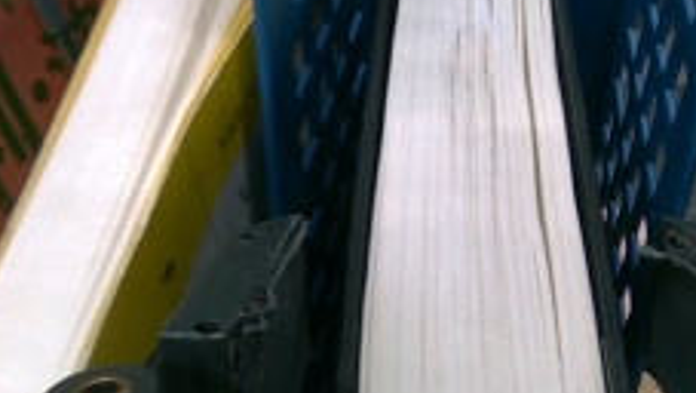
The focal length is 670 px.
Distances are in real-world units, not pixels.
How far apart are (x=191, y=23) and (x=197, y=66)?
0.01 meters

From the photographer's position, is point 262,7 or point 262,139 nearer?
point 262,7

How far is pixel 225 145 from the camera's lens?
0.13 metres

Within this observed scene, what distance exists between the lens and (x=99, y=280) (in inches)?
3.66

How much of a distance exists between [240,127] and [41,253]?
0.164 ft

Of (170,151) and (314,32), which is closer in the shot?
(170,151)

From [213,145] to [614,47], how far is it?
0.14 m

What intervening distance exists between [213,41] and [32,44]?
40mm

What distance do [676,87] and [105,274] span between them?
11.6cm

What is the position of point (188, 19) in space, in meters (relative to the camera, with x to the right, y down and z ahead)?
(-0.031, -0.035, 0.136)

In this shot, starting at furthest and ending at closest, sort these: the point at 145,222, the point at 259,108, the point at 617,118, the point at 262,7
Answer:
the point at 617,118 → the point at 259,108 → the point at 262,7 → the point at 145,222

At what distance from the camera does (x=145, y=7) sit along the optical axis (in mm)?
140

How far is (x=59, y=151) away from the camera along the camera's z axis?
0.365 ft

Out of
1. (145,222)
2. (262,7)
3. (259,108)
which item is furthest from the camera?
(259,108)

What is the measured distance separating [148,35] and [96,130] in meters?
0.03

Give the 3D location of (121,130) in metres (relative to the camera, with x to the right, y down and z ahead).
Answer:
(-0.037, -0.011, 0.114)

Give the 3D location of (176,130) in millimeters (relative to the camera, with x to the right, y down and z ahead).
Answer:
(-28, -11, 113)

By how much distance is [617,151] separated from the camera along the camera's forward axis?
0.618 ft

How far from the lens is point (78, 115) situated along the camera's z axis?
0.385ft

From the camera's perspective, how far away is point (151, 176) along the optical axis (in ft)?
0.35

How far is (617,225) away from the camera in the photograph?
18.0 cm

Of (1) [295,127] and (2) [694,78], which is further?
(1) [295,127]

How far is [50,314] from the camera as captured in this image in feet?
0.29
